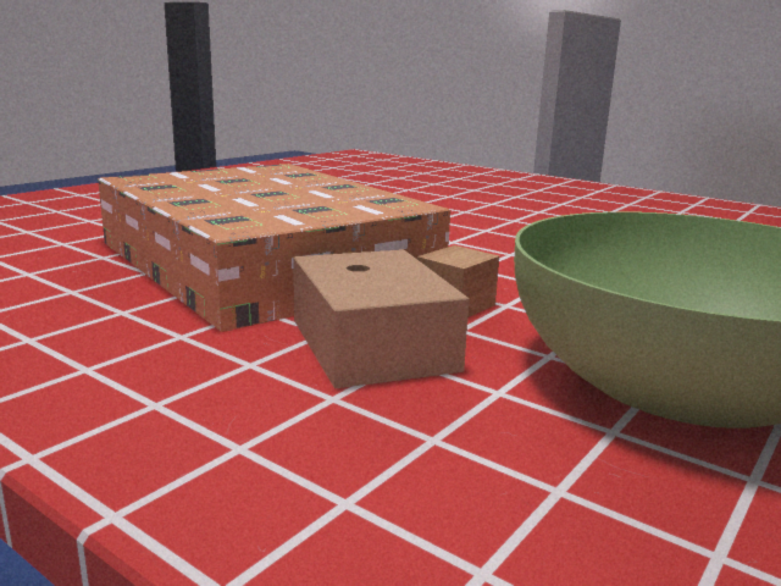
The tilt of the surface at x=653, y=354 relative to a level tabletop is 73°.
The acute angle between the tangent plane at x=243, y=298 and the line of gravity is 0°.
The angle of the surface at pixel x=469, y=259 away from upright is 89°.
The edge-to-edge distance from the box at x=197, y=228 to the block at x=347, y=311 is 0.005 m.
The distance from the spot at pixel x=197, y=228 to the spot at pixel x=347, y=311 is 0.109 m.
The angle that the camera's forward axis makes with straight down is 71°.
